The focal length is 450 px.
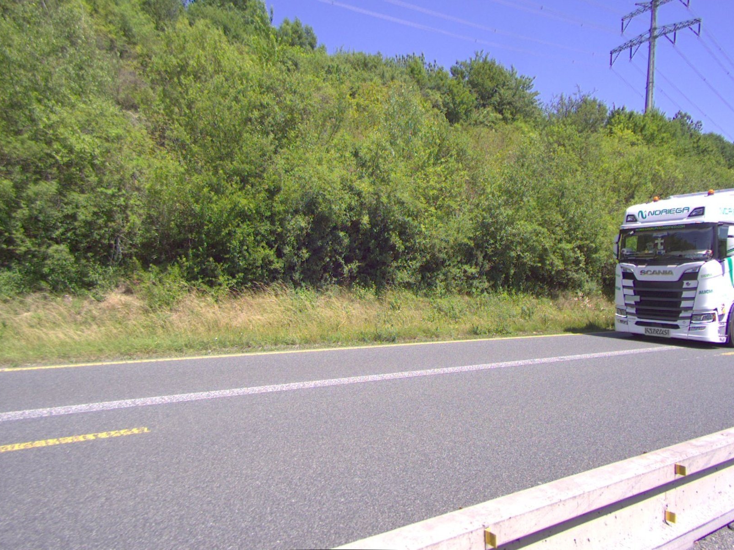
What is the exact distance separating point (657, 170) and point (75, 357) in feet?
114

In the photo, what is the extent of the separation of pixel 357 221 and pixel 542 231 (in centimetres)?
750

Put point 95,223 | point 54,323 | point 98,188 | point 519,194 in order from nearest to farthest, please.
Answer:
1. point 54,323
2. point 98,188
3. point 95,223
4. point 519,194

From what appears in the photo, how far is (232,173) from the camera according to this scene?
12462 millimetres

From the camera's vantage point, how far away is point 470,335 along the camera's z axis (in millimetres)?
11699

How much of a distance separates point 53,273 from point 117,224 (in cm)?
229

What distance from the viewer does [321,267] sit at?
1484 centimetres

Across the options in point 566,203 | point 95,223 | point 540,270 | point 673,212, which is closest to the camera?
point 95,223

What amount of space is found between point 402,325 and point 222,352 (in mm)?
4925

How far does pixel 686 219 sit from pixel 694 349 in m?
3.50

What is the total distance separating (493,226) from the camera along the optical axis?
56.9 feet

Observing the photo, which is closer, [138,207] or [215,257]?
[138,207]

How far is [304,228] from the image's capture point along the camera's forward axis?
1333cm

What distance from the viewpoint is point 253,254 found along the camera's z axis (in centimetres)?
1237

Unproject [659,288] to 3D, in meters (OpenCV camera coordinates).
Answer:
(8.21, 0.36, 13.16)

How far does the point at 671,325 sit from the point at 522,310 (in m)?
4.59

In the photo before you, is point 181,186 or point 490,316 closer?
point 181,186

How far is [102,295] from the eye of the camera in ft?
33.7

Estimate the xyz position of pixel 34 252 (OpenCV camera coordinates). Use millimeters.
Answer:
(-7689, -510, 10056)

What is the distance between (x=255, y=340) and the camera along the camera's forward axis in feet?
31.1

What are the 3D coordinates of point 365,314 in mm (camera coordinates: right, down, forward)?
(-60, 1015, 12144)

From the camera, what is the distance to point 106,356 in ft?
24.9

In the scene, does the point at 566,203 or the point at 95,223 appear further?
the point at 566,203
